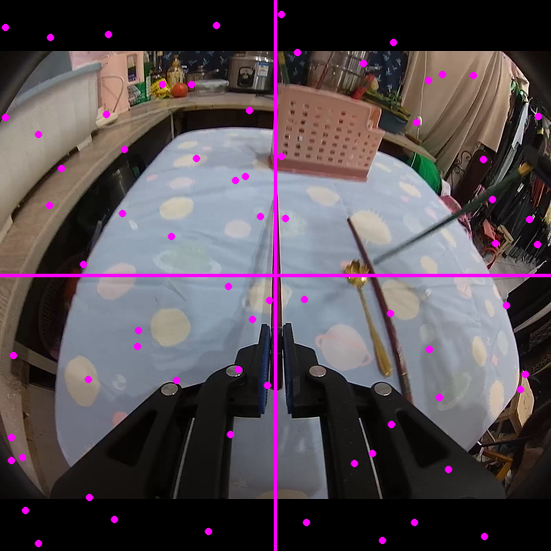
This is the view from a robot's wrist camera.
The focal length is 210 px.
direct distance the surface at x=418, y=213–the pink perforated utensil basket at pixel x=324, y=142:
21.4 cm
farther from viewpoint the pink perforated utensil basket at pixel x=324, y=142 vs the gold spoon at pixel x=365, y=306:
the pink perforated utensil basket
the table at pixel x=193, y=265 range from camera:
19.3 cm
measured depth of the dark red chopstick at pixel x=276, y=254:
19.7 cm
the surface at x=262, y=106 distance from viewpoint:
53.0 cm
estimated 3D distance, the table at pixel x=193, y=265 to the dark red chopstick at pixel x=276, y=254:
8.0 cm
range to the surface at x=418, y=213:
31.7 cm
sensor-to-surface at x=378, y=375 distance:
15.5 cm
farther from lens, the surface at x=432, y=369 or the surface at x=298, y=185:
the surface at x=298, y=185
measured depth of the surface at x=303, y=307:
18.5 cm
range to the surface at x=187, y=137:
38.8 cm
